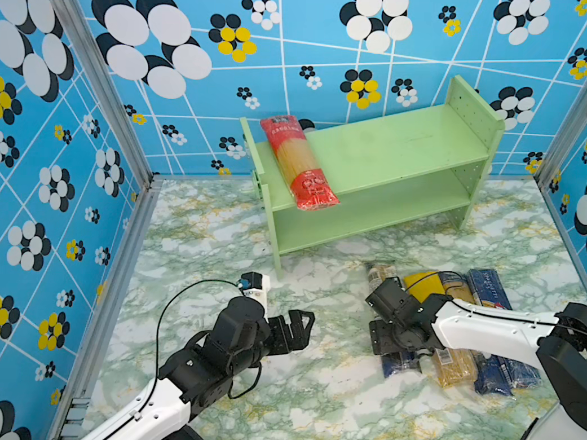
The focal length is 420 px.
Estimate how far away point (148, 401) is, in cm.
52.4
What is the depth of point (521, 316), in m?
0.54
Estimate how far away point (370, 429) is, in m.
0.80
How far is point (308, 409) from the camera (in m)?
0.83
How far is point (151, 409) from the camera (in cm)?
51.9
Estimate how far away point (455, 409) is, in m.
0.82
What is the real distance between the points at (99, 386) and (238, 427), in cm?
30.9
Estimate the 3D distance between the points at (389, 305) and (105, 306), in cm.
71.6
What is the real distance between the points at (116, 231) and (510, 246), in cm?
104.3
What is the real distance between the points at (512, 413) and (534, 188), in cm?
64.9
